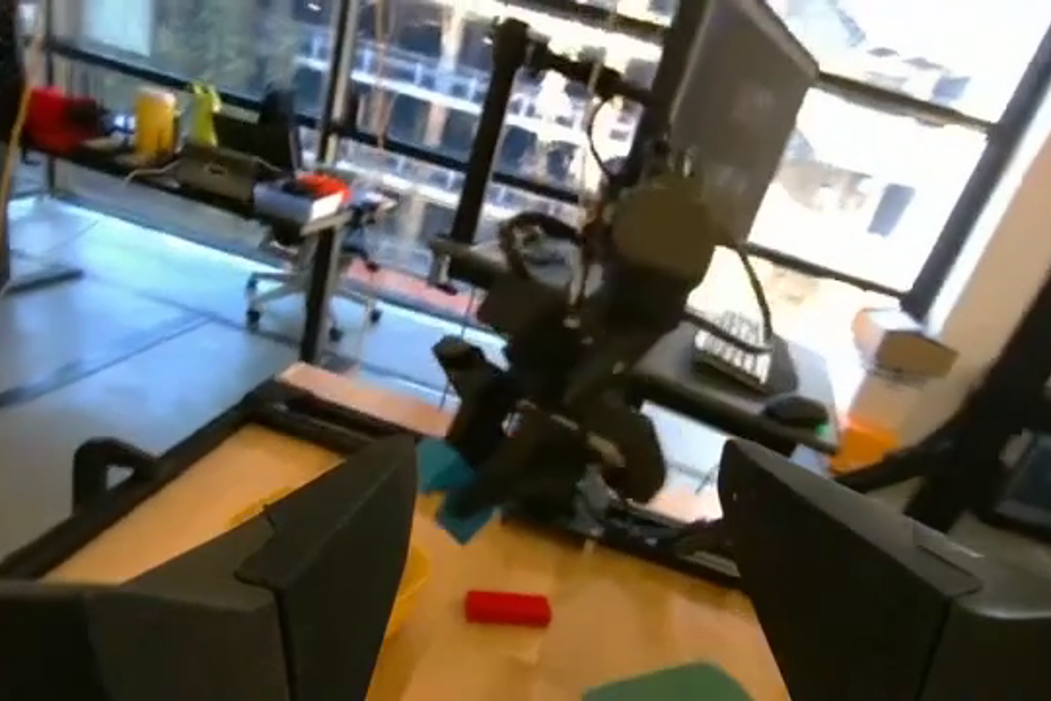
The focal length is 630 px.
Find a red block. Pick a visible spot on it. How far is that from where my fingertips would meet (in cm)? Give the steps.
Where the fingertips would meet: at (572, 466), depth ≈ 11.0 cm
Red block: at (493, 606), depth ≈ 55.1 cm
Forward = object depth - fingertip depth = 55.1 - 11.0 = 44.1 cm
Right of the fingertips ≈ -2.8 cm
Down from the fingertips ≈ 20.0 cm
Straight-line distance = √(forward² + right² + down²) = √(44.1² + (-2.8)² + 20.0²) = 48.5 cm
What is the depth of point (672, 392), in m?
1.009
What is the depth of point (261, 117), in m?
2.307
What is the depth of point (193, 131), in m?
2.083
